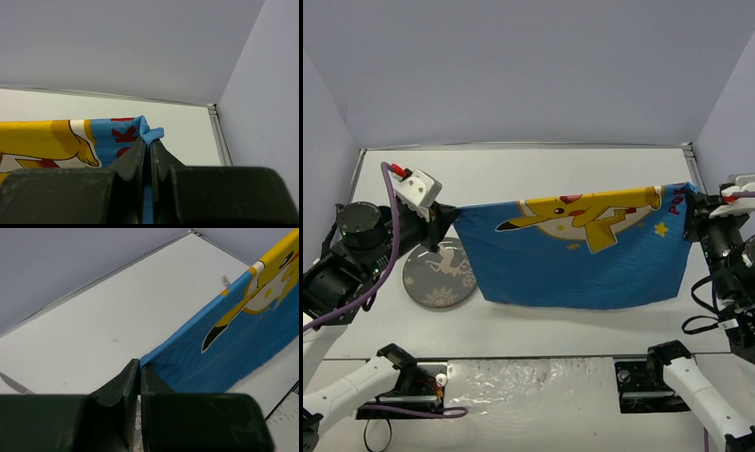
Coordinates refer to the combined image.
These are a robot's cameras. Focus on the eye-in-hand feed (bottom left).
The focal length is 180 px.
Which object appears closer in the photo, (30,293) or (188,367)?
(188,367)

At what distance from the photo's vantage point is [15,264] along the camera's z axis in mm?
522

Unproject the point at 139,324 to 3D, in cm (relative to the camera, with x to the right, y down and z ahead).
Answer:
(-2.5, -6.2, 61.0)

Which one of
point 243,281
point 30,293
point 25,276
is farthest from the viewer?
point 30,293

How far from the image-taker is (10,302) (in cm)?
58.6

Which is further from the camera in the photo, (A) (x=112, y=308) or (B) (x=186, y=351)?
(A) (x=112, y=308)

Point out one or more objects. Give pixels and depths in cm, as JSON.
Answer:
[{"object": "fork", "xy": [225, 279], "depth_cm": 69.1}]

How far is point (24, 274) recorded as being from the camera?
0.556 m

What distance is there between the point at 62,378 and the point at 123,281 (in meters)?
0.420

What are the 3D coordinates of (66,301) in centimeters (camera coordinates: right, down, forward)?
(-30.0, -15.3, 67.8)

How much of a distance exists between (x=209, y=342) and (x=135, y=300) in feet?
1.699

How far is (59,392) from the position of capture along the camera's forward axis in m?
0.509

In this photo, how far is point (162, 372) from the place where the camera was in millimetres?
153

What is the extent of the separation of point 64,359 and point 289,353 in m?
0.679

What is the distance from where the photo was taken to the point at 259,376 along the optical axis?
508 millimetres

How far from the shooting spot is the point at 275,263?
0.166 meters

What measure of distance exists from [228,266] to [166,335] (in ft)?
1.378

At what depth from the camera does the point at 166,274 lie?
725 mm
